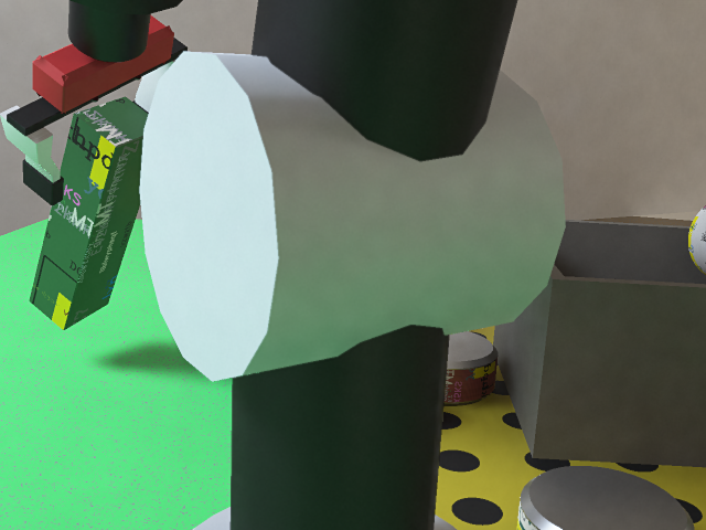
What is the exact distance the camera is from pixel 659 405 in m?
0.516

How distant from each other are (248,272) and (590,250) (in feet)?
1.628

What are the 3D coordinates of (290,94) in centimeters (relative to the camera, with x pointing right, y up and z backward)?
(-1.9, 5.1, -24.7)

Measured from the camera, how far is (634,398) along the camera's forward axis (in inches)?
20.30

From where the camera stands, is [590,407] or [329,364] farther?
[590,407]

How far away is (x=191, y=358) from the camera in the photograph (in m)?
0.294

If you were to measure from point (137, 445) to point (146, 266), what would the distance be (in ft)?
1.454

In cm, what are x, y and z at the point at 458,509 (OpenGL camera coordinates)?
(6.0, -13.8, -46.5)

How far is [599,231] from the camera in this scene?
0.683 meters

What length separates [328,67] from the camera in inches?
9.73

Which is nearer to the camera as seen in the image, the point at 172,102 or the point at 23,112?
the point at 172,102

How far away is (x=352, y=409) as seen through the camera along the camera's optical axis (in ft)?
0.932

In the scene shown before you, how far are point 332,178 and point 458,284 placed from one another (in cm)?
6.5

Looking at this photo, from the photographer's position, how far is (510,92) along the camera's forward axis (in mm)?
302

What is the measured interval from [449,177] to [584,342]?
10.90 inches

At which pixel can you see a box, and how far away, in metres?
(91, 212), 0.560 metres

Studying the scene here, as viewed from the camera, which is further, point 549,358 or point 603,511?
point 549,358

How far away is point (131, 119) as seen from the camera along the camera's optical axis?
550 millimetres
